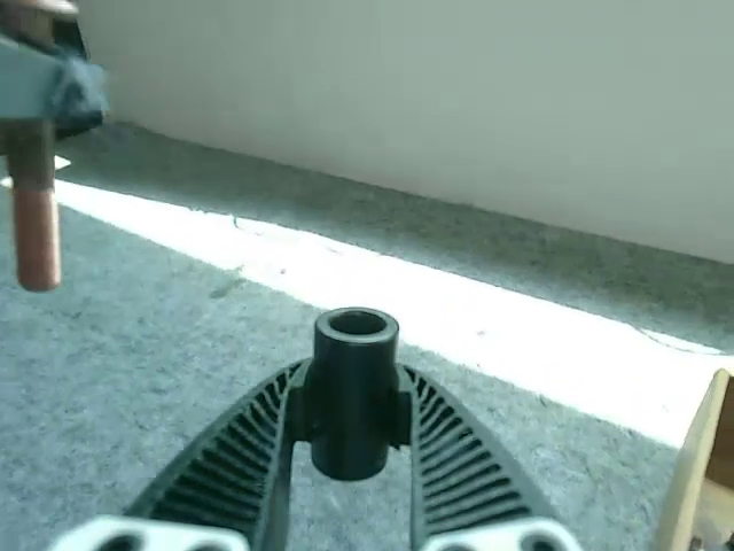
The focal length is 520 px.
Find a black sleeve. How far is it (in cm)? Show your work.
Location: (352, 385)
Opposite edges: (350, 307), (354, 480)
Apparent size = sqrt((354 - 350)^2 + (480 - 307)^2) = 173 px
Actual size ≈ 3.9 cm
Distance = focal length * actual size / apparent size = 520 * 3.9 / 173 = 11.7 cm
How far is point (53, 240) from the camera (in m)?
0.116
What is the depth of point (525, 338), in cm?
33.7
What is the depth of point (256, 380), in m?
0.304
